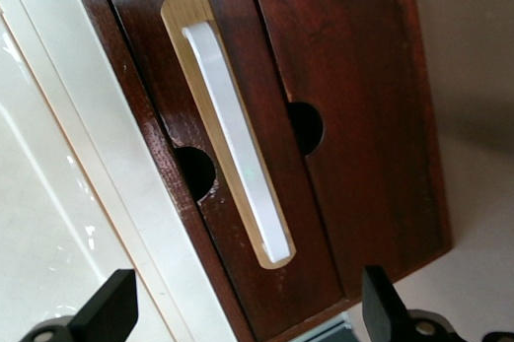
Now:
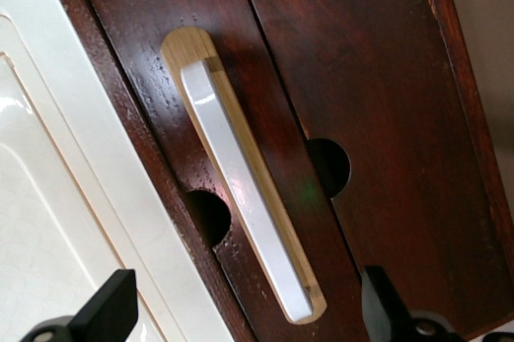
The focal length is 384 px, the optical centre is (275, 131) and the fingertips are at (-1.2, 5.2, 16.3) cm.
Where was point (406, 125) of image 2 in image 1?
[371, 94]
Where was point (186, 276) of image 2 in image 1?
[171, 228]
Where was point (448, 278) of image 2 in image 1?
[394, 225]
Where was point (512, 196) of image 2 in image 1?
[446, 156]
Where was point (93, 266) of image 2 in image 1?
[78, 220]
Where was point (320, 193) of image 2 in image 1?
[296, 151]
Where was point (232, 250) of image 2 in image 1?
[215, 203]
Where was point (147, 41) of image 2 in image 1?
[147, 0]
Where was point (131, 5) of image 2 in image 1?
out of view
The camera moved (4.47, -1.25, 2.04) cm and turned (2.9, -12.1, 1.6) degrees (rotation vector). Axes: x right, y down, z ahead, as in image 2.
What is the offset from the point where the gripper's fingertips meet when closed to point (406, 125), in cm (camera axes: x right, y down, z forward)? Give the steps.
In image 1: (371, 94)
Lens distortion: small
Corrected for the turn = (371, 94) rotated by (-2.9, 12.1, -1.6) degrees = (462, 107)
Shift in x = 462 - 406 = 56 px
Pixels from centre = 462 - 275 = 187 px
Depth = (focal length * move right - pixels from centre * move ahead) / shift = (384 * 4.47 - 187 * 2.04) / 56 = (1716.48 - 381.48) / 56 = 1335 / 56 = 23.8 cm
Right of the camera = (x - centre x) * depth / focal length = (406 - 275) * 23.8 / 384 = 8.1 cm
Down from the camera = (y - centre y) * depth / focal length = (125 - 131) * 23.8 / 384 = -0.4 cm
Offset = (right, down, depth) - fingertips = (8.1, -0.4, 23.8) - (-1.2, 5.2, 16.3) = (9.3, -5.6, 7.5) cm
Between the fingers? no
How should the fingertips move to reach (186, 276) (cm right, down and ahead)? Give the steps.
In image 1: (171, 228)
Lens distortion: small
Corrected for the turn = (171, 228) rotated by (-2.9, 12.1, -1.6) degrees = (257, 247)
Shift in x = 257 - 186 = 71 px
Pixels from centre = 257 - 275 = -18 px
Depth = (focal length * move right - pixels from centre * move ahead) / shift = (384 * 4.47 - (-18) * 2.04) / 71 = (1716.48 - (-36.72)) / 71 = 1753.2 / 71 = 24.7 cm
Right of the camera = (x - centre x) * depth / focal length = (186 - 275) * 24.7 / 384 = -5.7 cm
Down from the camera = (y - centre y) * depth / focal length = (276 - 131) * 24.7 / 384 = 9.3 cm
Offset = (right, down, depth) - fingertips = (-5.7, 9.3, 24.7) - (-1.2, 5.2, 16.3) = (-4.5, 4.1, 8.4) cm
Between the fingers? no
